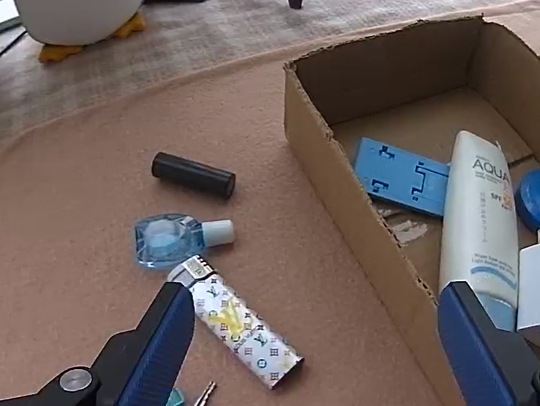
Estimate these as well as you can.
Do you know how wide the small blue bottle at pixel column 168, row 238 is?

2.4 cm

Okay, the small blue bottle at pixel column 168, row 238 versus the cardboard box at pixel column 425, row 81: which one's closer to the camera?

the small blue bottle

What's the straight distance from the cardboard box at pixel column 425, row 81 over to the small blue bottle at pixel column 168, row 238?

20.3 cm

